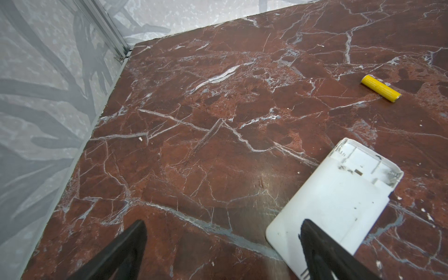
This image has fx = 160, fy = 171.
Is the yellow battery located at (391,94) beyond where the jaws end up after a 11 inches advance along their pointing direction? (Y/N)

N.

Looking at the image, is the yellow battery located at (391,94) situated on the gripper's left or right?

Right, judging by the image.

